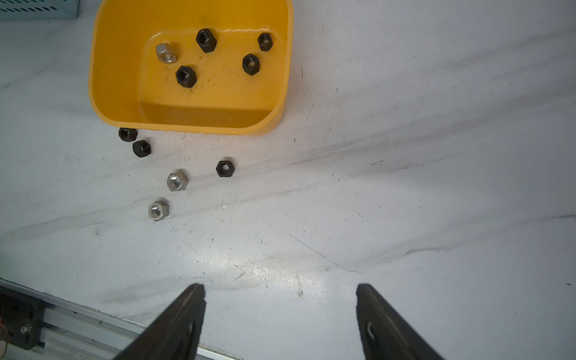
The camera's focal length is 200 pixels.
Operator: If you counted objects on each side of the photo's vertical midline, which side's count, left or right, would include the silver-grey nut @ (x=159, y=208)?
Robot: Left.
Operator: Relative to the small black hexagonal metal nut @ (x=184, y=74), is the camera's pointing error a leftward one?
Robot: No.
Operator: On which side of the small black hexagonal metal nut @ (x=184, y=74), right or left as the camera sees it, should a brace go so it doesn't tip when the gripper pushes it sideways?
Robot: Left.
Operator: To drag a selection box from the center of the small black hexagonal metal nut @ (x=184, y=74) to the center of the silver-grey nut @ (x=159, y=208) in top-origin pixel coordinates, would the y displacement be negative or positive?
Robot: Positive.
